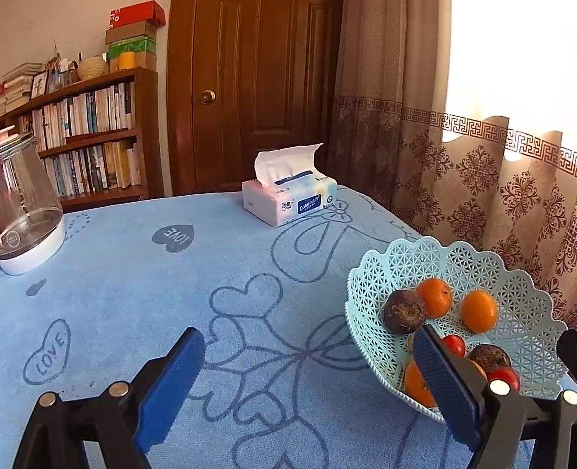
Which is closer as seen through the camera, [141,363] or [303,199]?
[141,363]

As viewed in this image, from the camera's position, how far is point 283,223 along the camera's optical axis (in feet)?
1.35

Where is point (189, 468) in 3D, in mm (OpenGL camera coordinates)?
(-68, -148, -129)

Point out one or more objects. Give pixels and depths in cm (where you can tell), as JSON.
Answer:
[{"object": "bookshelf", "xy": [79, 128], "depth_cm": 98.4}, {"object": "blue cloth", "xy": [172, 278], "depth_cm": 29.8}, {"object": "tissue box", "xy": [289, 199], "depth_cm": 40.5}, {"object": "pale blue lattice fruit basket", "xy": [520, 315], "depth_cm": 21.0}, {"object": "glass kettle", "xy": [15, 213]}]

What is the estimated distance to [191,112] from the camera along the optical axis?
122.2cm

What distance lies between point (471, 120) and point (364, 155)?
0.45 metres

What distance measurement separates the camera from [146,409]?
0.203ft

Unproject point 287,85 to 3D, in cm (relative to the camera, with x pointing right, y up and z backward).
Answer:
(-1.6, 71.3, -123.6)

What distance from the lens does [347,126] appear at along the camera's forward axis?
1063 millimetres

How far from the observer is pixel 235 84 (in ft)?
3.94

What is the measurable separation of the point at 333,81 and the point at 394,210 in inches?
27.98

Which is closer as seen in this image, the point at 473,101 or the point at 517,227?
the point at 517,227

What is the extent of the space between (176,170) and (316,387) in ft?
4.44

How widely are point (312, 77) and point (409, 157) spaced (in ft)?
2.07

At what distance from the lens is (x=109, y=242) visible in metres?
0.36

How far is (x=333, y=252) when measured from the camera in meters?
0.35

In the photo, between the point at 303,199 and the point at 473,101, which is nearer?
the point at 303,199

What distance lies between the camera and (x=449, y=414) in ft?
0.22
